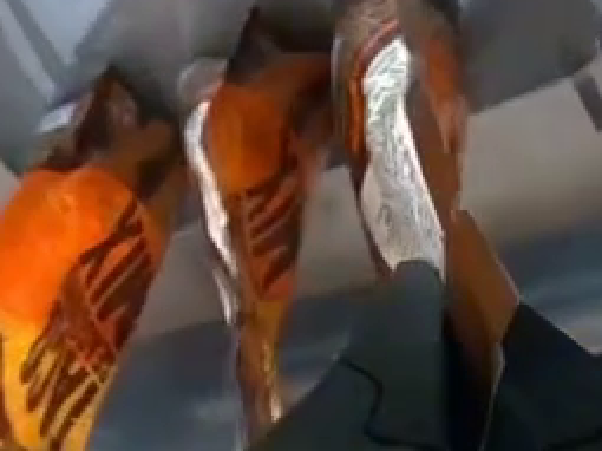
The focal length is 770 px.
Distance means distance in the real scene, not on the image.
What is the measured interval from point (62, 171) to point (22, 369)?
4.7 centimetres

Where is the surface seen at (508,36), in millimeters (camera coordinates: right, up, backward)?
(54, 49, -193)

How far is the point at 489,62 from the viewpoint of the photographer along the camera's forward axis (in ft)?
0.650

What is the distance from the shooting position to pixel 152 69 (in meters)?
0.207

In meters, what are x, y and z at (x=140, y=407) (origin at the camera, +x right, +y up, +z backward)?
(-0.053, -0.061, -0.267)

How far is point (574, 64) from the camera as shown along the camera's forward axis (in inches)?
7.72

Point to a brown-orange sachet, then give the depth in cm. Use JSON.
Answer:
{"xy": [393, 126], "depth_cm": 11.8}

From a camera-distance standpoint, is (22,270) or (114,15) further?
(114,15)

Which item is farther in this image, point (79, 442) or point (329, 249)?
point (329, 249)

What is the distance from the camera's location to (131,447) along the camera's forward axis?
0.260 metres

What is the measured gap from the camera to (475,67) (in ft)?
0.655

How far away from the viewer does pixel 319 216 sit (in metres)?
0.235

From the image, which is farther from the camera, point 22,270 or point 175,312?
point 175,312

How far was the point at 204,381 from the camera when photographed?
272 mm

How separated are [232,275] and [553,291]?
0.117m

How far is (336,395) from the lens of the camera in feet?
0.226

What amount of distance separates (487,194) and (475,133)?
0.023 m

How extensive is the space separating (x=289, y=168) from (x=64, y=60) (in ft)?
0.243
